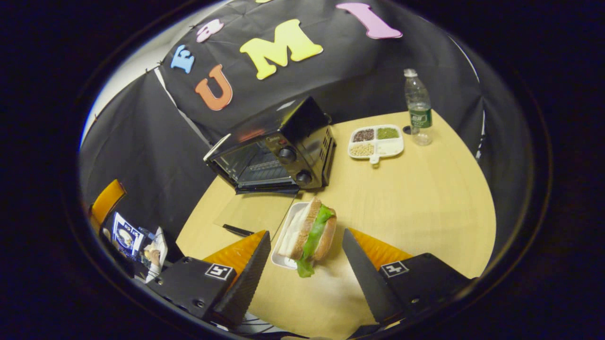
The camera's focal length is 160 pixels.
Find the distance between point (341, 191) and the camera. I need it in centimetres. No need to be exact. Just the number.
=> 35
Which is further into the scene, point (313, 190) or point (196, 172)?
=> point (196, 172)
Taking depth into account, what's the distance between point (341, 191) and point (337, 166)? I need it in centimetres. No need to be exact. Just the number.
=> 10
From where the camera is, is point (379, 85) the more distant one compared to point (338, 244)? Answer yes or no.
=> Yes.
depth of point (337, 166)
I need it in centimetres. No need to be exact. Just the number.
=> 42
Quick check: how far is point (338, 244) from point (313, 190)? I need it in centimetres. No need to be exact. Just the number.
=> 18
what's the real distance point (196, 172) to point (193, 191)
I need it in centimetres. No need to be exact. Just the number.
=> 22
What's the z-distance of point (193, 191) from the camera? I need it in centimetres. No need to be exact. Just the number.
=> 100
